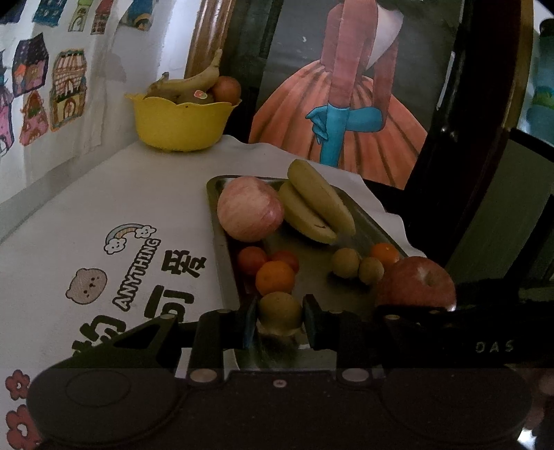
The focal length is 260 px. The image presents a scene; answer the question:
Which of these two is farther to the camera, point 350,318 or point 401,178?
point 401,178

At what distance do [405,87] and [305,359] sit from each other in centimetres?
91.8

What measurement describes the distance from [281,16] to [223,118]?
50.2 cm

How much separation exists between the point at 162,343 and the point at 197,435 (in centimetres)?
4.1

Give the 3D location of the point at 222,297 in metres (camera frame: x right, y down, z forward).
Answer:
(-0.042, 0.045, 0.188)

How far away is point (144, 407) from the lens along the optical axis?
0.043 metres

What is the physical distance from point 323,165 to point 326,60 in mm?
406

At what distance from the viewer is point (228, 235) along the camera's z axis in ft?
0.816

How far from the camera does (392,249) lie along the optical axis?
23.9 centimetres

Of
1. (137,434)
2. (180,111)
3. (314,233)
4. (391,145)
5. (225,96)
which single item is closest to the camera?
(137,434)

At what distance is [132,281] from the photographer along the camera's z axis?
182 millimetres

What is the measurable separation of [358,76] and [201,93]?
0.580m

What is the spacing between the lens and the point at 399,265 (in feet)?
0.536

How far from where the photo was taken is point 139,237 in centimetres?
22.7

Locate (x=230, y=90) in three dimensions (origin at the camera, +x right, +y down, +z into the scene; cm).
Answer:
(-8.7, -26.8, 41.1)

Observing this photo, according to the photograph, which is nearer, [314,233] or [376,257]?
[376,257]

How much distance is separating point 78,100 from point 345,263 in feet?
1.309

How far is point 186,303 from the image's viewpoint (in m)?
0.180

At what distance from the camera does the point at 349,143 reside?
0.825 meters

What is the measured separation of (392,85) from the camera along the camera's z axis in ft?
2.318

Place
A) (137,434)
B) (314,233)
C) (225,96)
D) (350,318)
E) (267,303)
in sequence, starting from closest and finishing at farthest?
(137,434), (350,318), (267,303), (314,233), (225,96)

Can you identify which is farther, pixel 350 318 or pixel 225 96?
pixel 225 96

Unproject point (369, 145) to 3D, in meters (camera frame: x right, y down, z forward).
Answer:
(0.321, -0.324, 0.830)
